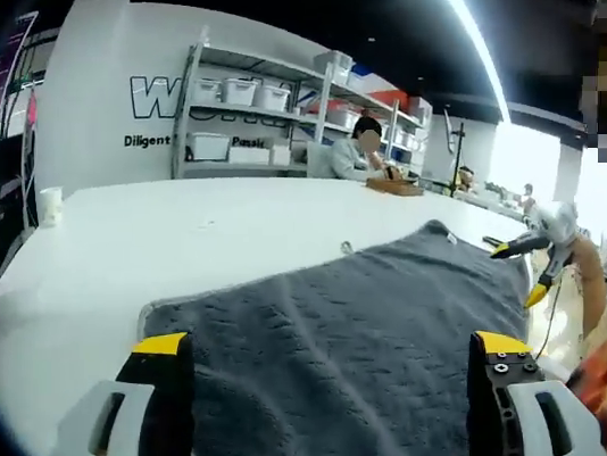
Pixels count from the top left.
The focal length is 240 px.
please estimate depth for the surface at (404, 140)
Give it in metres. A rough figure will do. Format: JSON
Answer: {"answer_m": 3.9}
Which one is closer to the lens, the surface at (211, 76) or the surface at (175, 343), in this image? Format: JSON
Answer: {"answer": "surface at (175, 343)"}
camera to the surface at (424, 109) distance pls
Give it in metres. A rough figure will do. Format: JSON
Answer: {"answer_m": 4.3}
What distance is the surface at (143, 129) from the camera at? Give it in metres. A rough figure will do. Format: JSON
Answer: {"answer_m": 2.0}
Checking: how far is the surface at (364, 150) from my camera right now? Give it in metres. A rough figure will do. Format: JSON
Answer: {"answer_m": 1.8}
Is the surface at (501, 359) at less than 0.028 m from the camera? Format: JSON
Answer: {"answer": false}
